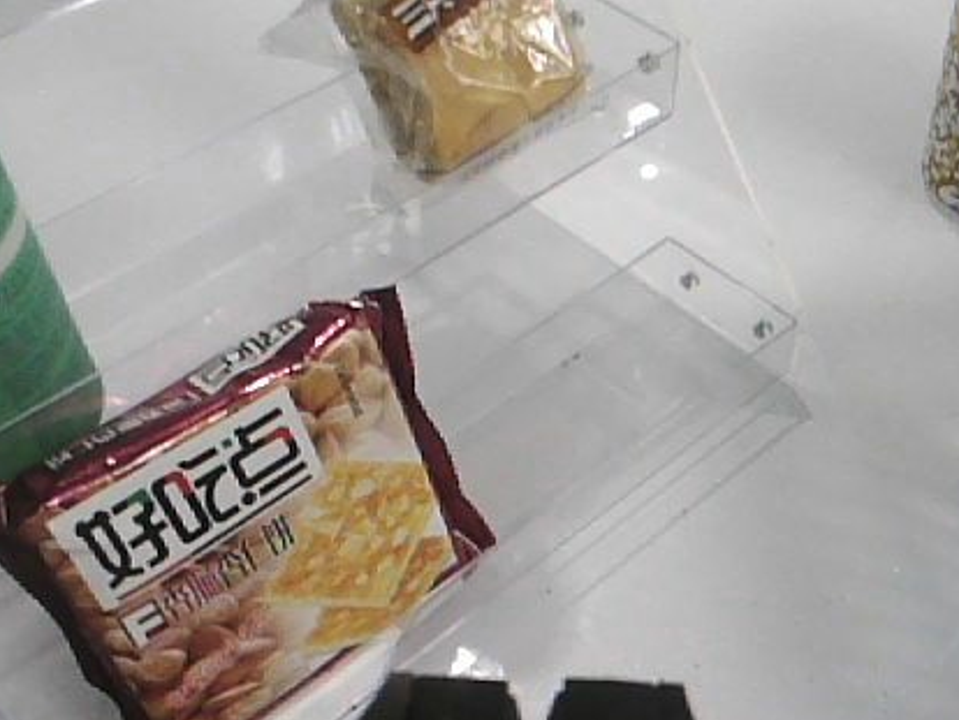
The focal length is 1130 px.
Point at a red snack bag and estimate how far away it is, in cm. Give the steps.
Pixel: (265, 517)
Edge pixels: (73, 644), (416, 400)
Span in pixels = √((416 − 73)² + (644 − 400)²) = 421 px
Physical span ≈ 13.5 cm
Distance from the camera = focal length × physical span / span in pixels = 1130 × 13.5 / 421 = 36.2 cm
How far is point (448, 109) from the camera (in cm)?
40.0
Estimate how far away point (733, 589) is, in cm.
44.9
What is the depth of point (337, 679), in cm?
41.8
